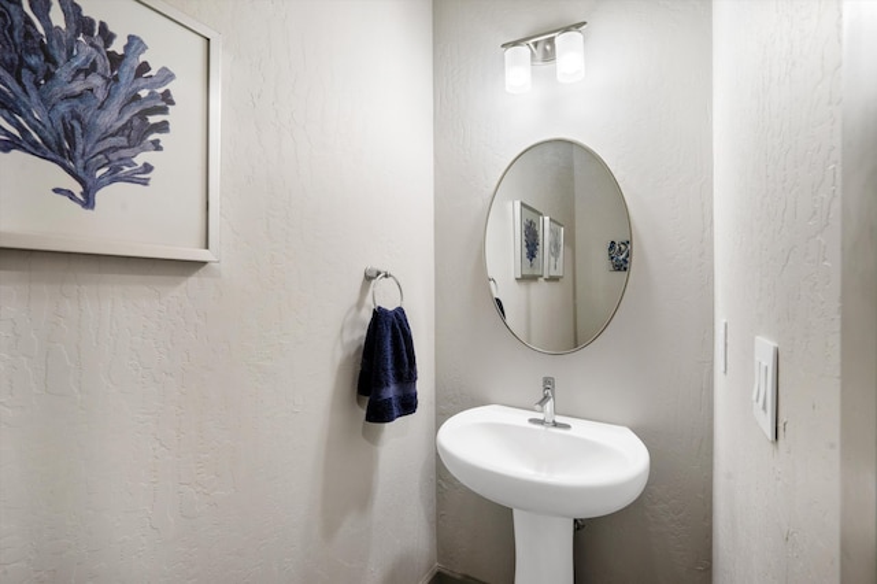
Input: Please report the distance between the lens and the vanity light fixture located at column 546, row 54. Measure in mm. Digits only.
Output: 1476
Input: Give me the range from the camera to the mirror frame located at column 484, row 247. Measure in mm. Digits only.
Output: 1589
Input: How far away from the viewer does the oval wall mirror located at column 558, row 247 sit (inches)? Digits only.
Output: 58.3
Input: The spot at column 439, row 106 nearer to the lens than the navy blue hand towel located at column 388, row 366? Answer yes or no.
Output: no
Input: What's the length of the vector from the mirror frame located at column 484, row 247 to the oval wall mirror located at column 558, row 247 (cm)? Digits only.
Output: 24.3
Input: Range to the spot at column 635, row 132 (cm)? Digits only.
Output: 137.3
